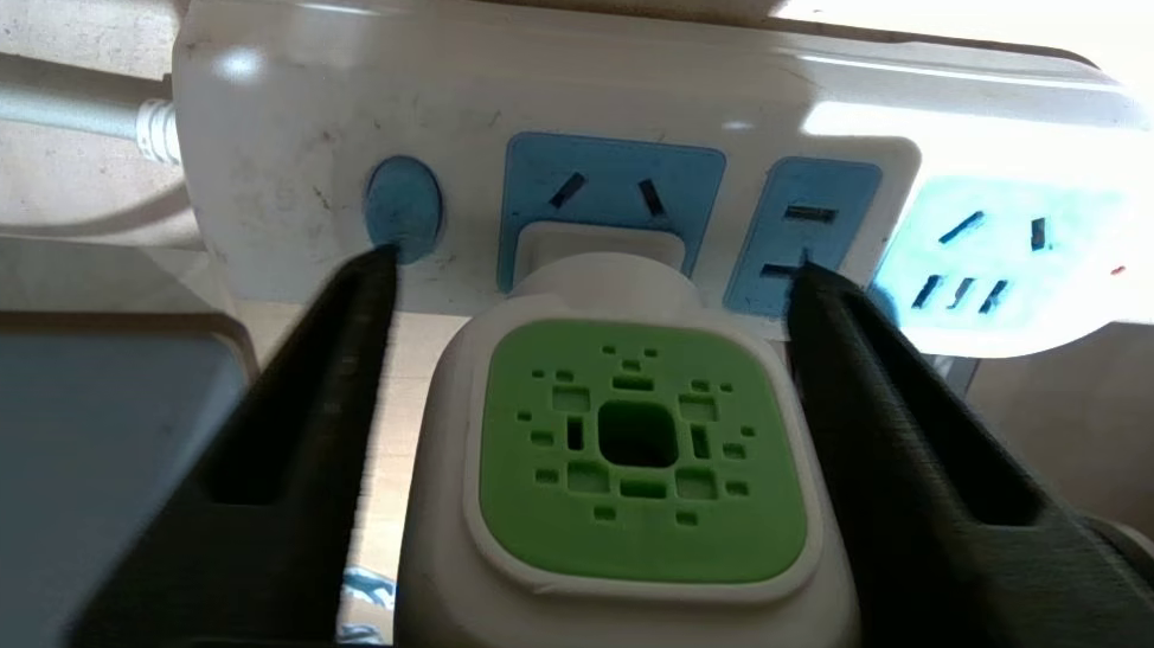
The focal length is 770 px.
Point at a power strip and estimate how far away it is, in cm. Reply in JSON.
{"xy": [750, 140], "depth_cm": 12.1}
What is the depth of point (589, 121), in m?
0.120
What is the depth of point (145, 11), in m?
0.141
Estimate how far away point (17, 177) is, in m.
0.161
